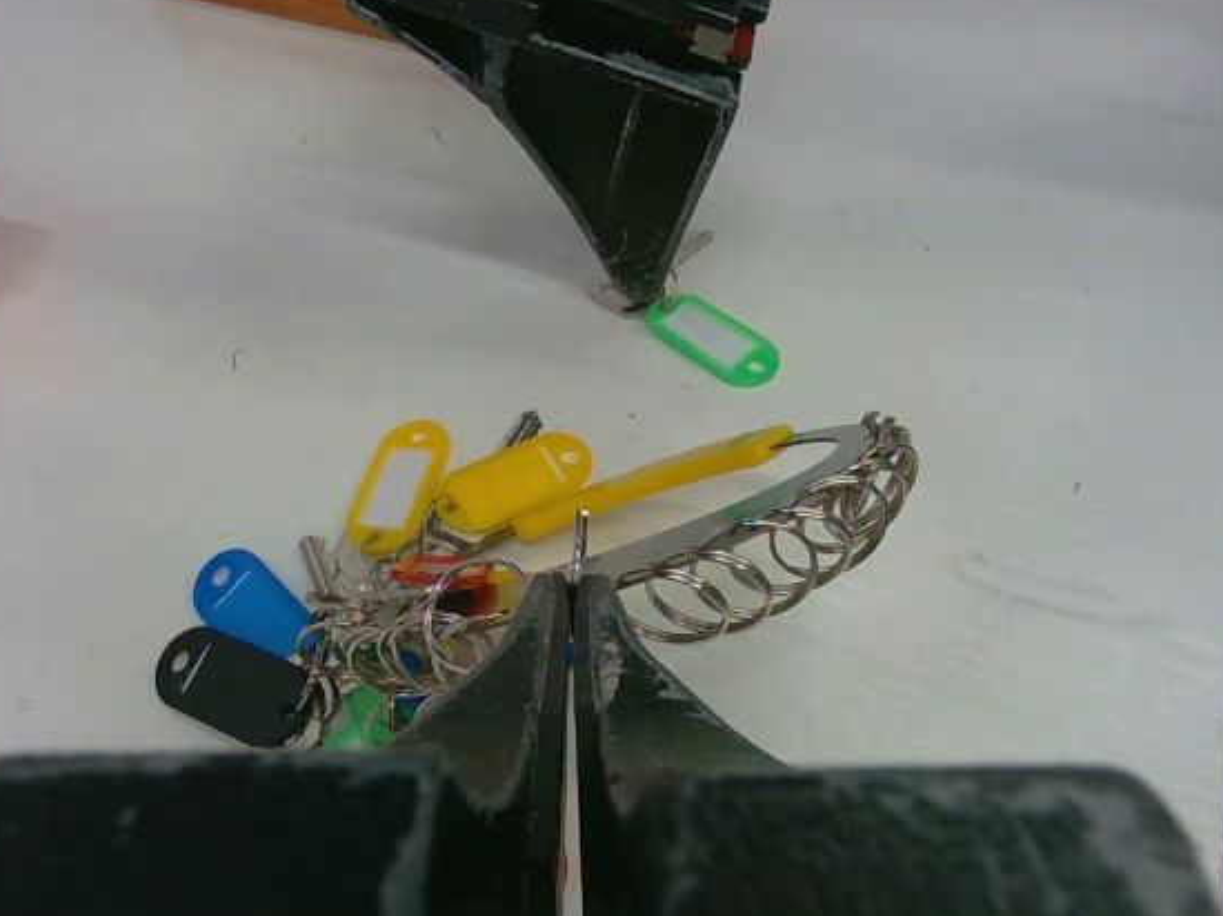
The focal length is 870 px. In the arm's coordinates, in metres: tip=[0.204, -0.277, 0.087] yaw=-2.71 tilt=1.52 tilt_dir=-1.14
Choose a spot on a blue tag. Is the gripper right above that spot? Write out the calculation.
Blue tag: at (245, 603)
Going straight down, the gripper lands at: (605, 750)
Error right in the image: about -0.095 m
Error up in the image: about 0.039 m
Image right, in the arm's axes = (cos(yaw), sin(yaw)) = (cos(-2.71), sin(-2.71)) = (-0.908, -0.418)
Image up, in the arm's axes = (-sin(yaw), cos(yaw)) = (0.418, -0.908)
Move = error right * image right + error up * image up = -0.095 * (-0.908, -0.418) + 0.039 * (0.418, -0.908) = (0.103, 0.004) m
New position = tip + move = (0.204, -0.277) + (0.103, 0.004) = (0.307, -0.273) m
Distance to move = sqrt(0.103^2 + 0.004^2) = 0.103 m
Lined up (within 0.02 m)? 0.103 >= 0.02, so no
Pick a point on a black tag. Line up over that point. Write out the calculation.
Black tag: at (234, 688)
Going straight down, the gripper lands at: (605, 750)
Error right in the image: about -0.093 m
Error up in the image: about 0.015 m
Image right, in the arm's axes = (cos(yaw), sin(yaw)) = (cos(-2.71), sin(-2.71)) = (-0.908, -0.418)
Image up, in the arm's axes = (-sin(yaw), cos(yaw)) = (0.418, -0.908)
Move = error right * image right + error up * image up = -0.093 * (-0.908, -0.418) + 0.015 * (0.418, -0.908) = (0.091, 0.025) m
New position = tip + move = (0.204, -0.277) + (0.091, 0.025) = (0.295, -0.252) m
Distance to move = sqrt(0.091^2 + 0.025^2) = 0.094 m
Lined up to begin with (within 0.02 m)? 0.094 >= 0.02, so no
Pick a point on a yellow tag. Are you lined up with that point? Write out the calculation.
Yellow tag: at (403, 476)
Going straight down, the gripper lands at: (605, 750)
Error right in the image: about -0.059 m
Error up in the image: about 0.083 m
Image right, in the arm's axes = (cos(yaw), sin(yaw)) = (cos(-2.71), sin(-2.71)) = (-0.908, -0.418)
Image up, in the arm's axes = (-sin(yaw), cos(yaw)) = (0.418, -0.908)
Move = error right * image right + error up * image up = -0.059 * (-0.908, -0.418) + 0.083 * (0.418, -0.908) = (0.088, -0.051) m
New position = tip + move = (0.204, -0.277) + (0.088, -0.051) = (0.292, -0.328) m
Distance to move = sqrt(0.088^2 + (-0.051)^2) = 0.102 m
Lined up (within 0.02 m)? 0.102 >= 0.02, so no
